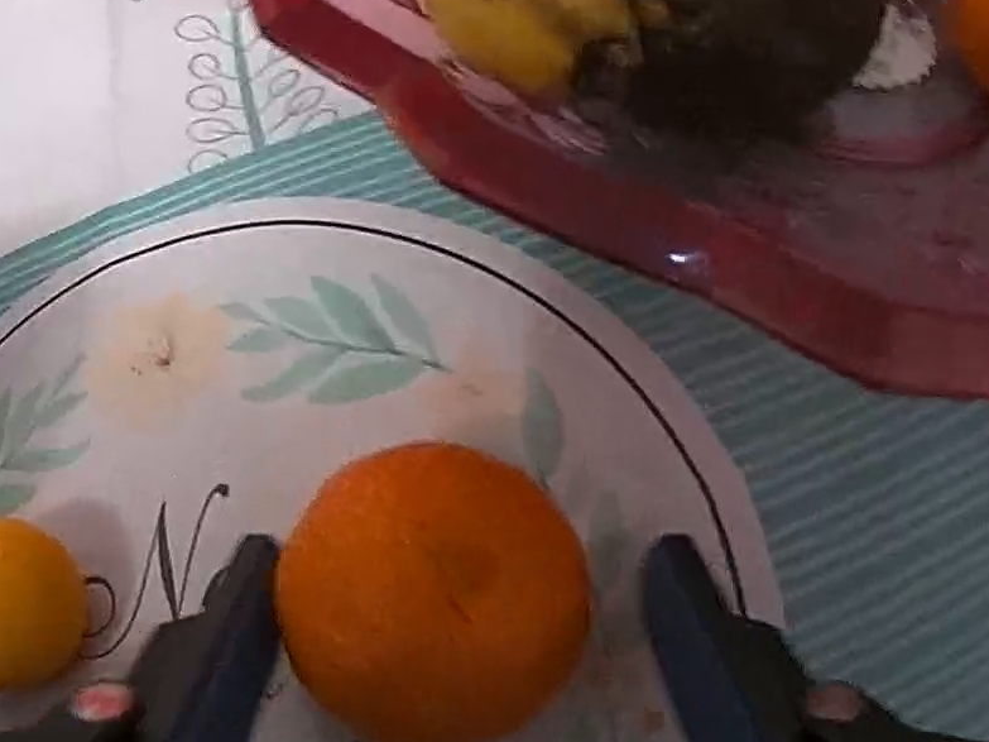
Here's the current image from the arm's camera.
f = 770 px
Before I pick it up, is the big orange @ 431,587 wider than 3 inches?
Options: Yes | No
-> No
